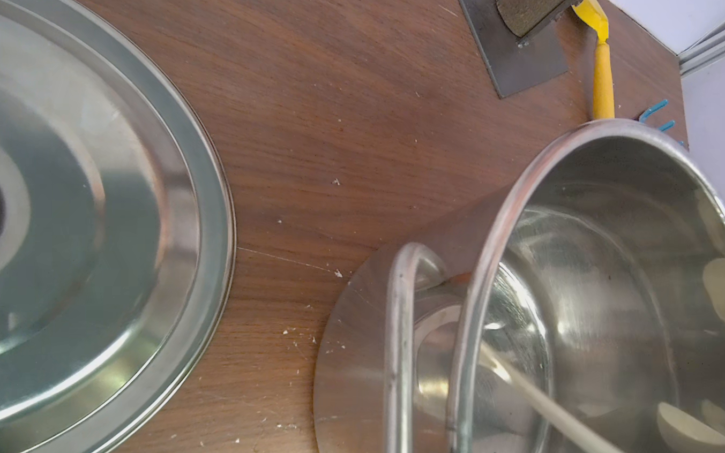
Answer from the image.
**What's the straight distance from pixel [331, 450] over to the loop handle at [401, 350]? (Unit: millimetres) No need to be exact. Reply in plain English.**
Pixel [331, 450] and the loop handle at [401, 350] are 187 millimetres apart.

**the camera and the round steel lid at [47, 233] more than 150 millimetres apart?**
yep

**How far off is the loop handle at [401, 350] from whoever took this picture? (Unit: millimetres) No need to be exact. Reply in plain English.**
The loop handle at [401, 350] has a depth from the camera of 90 millimetres.

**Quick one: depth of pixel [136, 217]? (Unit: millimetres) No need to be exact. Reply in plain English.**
Measured from the camera, pixel [136, 217] is 226 millimetres away.

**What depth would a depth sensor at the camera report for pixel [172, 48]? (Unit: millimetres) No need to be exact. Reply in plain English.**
From the viewpoint of this photo, pixel [172, 48] is 267 millimetres away.

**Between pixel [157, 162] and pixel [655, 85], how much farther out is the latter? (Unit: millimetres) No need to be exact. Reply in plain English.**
Pixel [655, 85] is more remote from the camera than pixel [157, 162] by 394 millimetres.

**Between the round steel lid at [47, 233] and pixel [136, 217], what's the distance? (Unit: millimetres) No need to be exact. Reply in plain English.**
The estimated distance from pixel [136, 217] to the round steel lid at [47, 233] is 40 millimetres.

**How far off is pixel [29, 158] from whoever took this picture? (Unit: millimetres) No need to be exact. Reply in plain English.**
Measured from the camera, pixel [29, 158] is 212 millimetres away.

